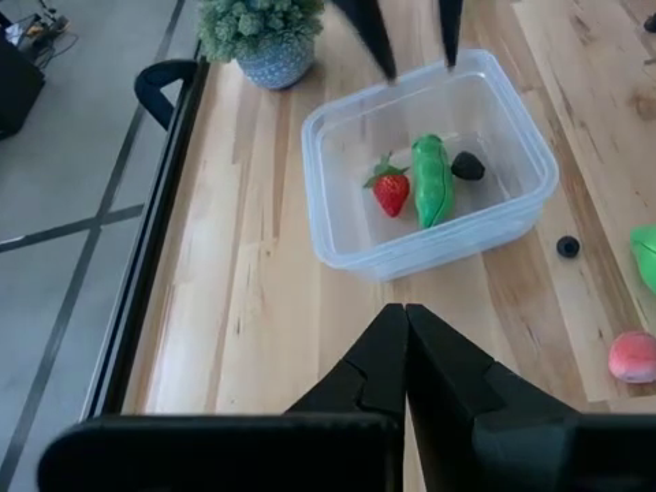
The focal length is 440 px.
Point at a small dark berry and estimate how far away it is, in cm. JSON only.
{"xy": [569, 245], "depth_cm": 30.8}
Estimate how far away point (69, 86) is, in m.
3.147
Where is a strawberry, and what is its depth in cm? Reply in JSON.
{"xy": [390, 185], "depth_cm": 36.5}
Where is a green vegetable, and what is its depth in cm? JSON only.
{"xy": [432, 175], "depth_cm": 35.2}
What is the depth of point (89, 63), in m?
3.249
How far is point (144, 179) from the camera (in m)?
2.222
